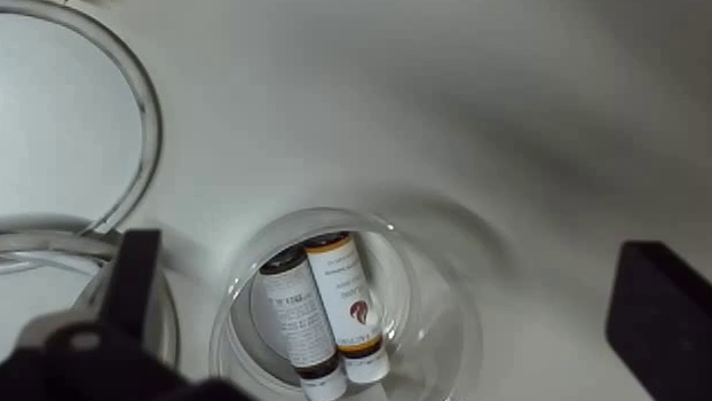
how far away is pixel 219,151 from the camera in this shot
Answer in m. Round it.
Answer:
0.41
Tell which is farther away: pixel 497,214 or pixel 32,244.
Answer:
pixel 497,214
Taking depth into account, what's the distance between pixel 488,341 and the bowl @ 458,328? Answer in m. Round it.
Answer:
0.02
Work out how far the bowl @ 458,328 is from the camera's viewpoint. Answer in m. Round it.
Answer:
0.45
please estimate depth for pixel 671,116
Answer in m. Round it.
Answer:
0.45
